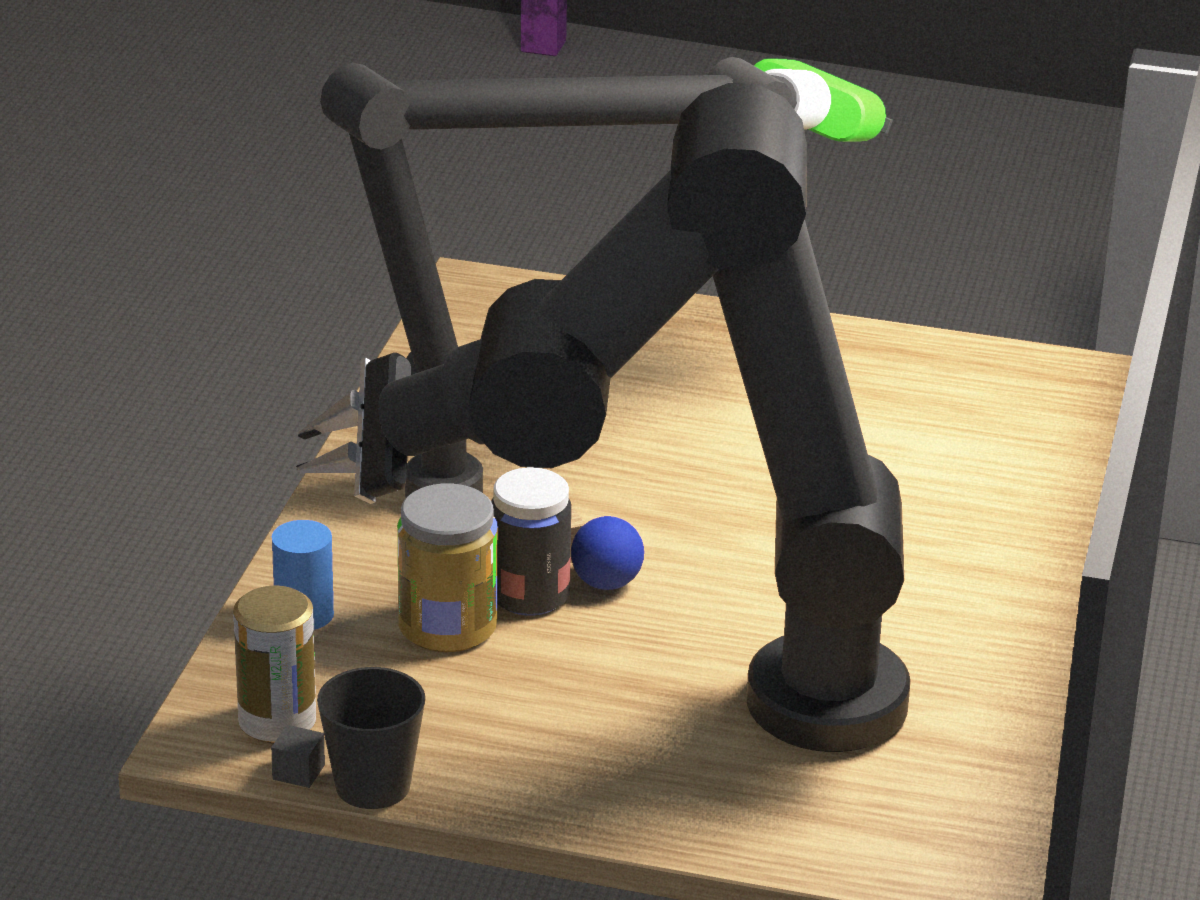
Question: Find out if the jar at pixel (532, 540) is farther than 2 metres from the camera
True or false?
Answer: True

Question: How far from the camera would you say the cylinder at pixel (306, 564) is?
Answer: 2.87 metres

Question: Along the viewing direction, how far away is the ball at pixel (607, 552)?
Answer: 2.93 metres

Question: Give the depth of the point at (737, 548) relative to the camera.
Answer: 3.03 metres

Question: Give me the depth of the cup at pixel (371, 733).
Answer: 2.64 metres

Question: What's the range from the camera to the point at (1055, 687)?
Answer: 2.86 metres

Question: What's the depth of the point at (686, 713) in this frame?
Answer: 2.82 metres

